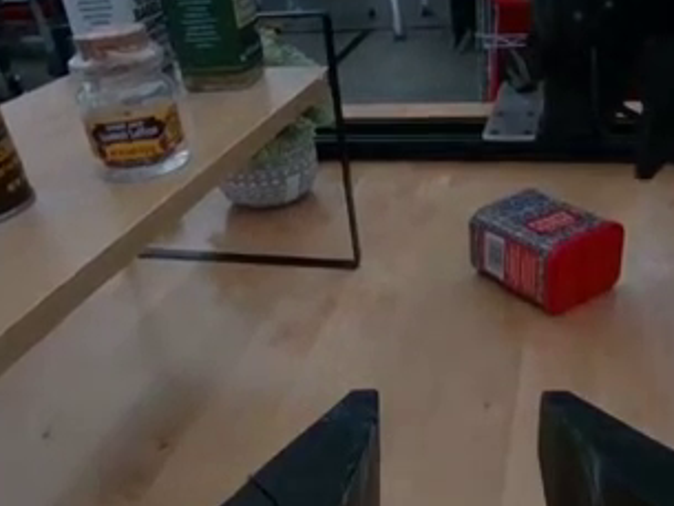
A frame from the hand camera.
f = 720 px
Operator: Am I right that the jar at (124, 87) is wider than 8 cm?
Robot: no
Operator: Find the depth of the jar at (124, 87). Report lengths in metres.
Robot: about 0.300 m
